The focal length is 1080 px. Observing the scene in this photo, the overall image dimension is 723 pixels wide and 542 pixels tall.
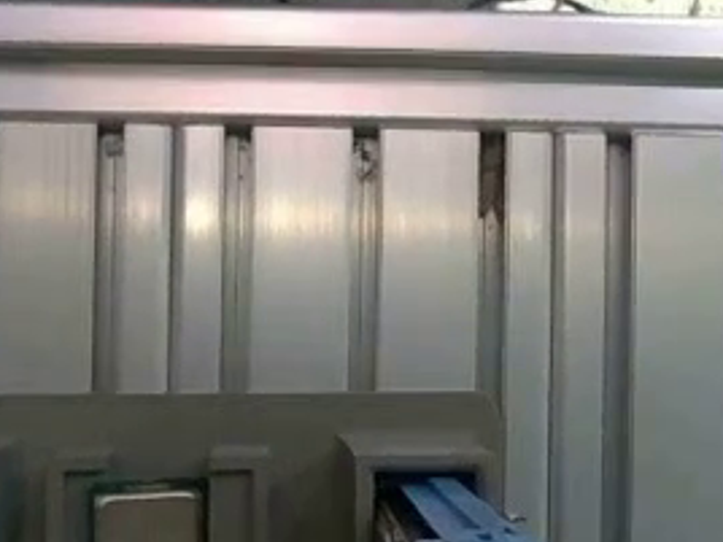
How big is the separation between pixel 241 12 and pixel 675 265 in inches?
6.23

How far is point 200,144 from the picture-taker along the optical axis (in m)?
0.335

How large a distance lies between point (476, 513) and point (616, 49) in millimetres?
173

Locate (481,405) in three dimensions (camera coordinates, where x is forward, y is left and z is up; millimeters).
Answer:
(327, -36, -41)

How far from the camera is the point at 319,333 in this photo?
33.4 centimetres

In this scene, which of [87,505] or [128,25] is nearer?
[87,505]

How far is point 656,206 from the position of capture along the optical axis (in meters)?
0.345

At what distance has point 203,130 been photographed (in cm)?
33.6

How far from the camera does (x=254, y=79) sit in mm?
338

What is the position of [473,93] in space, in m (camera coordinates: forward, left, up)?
(0.342, -0.035, 0.056)

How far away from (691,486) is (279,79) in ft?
0.598

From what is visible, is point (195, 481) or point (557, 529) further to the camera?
point (557, 529)

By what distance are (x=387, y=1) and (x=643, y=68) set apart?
88.6cm

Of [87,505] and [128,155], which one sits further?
[128,155]

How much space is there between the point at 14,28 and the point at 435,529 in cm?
21.0

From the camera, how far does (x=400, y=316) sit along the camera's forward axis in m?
0.336

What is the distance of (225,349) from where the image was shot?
333 millimetres

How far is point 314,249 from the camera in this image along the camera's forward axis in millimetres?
336

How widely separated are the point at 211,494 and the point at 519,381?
102 millimetres

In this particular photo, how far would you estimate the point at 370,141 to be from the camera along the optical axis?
34.6 centimetres

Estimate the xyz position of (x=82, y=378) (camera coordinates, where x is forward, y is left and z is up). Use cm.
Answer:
(32.7, 8.7, -3.3)
